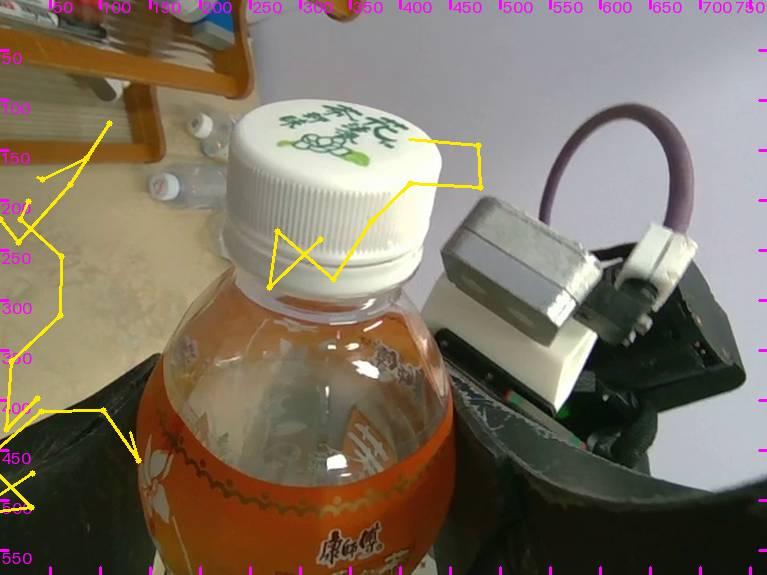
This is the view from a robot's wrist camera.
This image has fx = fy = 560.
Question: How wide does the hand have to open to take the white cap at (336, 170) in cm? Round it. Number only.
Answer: 3

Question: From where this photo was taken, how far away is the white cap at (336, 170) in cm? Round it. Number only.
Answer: 8

